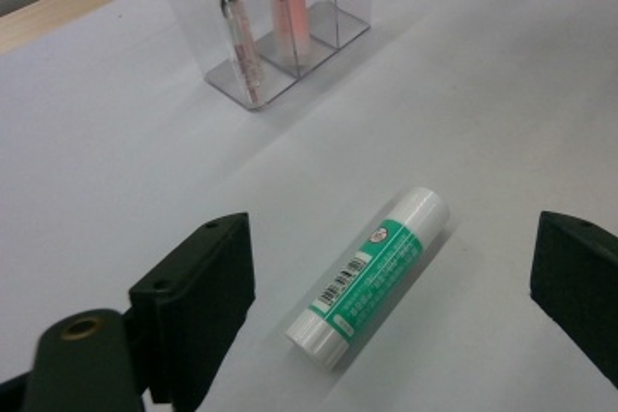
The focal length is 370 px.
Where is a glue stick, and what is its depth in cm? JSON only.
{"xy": [321, 332], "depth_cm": 15.3}
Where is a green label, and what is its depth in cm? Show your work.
Position in the image: (380, 263)
Edges: (330, 323), (409, 230)
Span in pixels = √((409 - 330)² + (323 - 230)²) = 122 px
Actual span ≈ 5.5 cm
Depth = focal length × actual span / span in pixels = 370 × 5.5 / 122 = 16.7 cm
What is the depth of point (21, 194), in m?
0.21
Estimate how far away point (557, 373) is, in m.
0.17
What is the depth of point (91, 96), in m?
0.26
